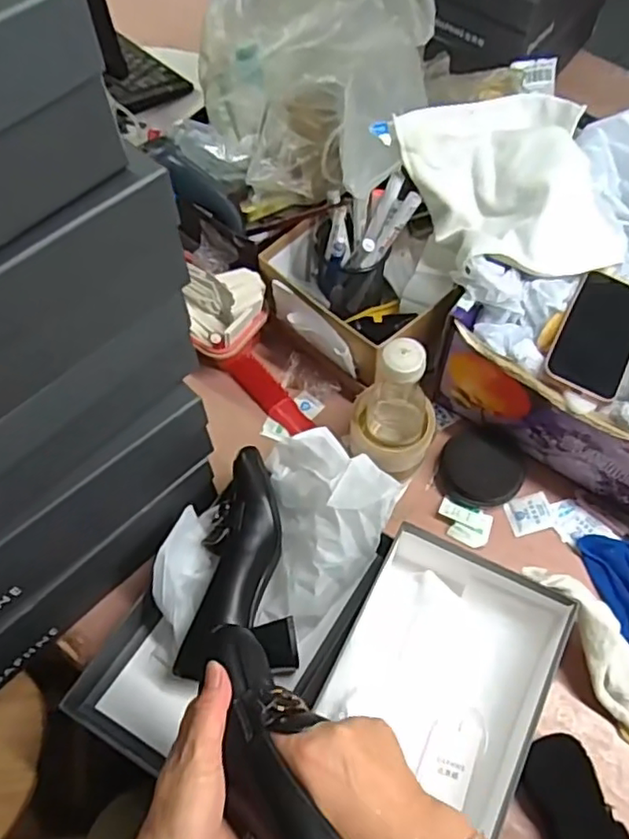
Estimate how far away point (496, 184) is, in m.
0.618
